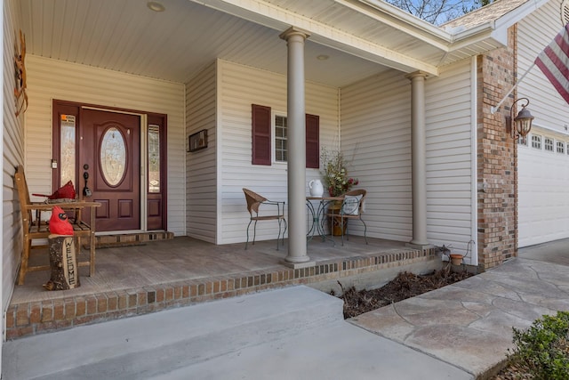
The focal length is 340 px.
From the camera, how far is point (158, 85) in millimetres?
5629

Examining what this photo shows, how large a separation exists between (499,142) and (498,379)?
3.51 meters

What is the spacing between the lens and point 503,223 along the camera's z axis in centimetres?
468

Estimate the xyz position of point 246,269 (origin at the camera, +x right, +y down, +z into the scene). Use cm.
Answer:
(-36, 76, 324)

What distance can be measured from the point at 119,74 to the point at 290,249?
13.2ft

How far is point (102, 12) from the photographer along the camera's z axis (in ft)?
11.9

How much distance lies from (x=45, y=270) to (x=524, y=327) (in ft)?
13.4

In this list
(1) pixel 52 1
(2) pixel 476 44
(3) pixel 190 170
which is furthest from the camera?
(3) pixel 190 170

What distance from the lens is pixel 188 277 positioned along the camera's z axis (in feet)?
9.55

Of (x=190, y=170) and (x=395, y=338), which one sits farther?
(x=190, y=170)

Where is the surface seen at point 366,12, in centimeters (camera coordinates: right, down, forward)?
(84, -181, 346)

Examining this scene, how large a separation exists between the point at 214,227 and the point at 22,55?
9.52 feet

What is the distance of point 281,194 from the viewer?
5605 millimetres

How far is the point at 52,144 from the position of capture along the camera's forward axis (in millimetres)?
4781

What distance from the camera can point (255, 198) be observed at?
4410 millimetres

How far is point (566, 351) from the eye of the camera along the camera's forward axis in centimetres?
184

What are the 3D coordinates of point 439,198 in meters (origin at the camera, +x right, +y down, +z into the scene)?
(2.19, 0.13, 4.79)

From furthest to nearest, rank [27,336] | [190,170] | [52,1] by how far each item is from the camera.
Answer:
[190,170]
[52,1]
[27,336]

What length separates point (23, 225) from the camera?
263cm

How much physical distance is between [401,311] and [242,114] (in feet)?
11.5

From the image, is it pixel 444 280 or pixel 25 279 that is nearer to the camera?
pixel 25 279

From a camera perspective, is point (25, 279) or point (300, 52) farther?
point (300, 52)

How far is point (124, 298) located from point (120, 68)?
159 inches
